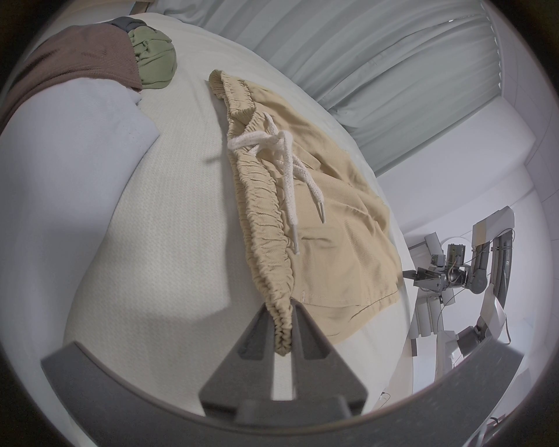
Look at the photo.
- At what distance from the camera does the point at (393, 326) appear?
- approx. 22.6 cm
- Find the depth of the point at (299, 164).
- approx. 13.2 cm
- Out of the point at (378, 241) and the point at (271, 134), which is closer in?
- the point at (271, 134)
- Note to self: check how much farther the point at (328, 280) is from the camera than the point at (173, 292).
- approx. 6.7 cm
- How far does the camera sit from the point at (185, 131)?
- approx. 10.4 cm
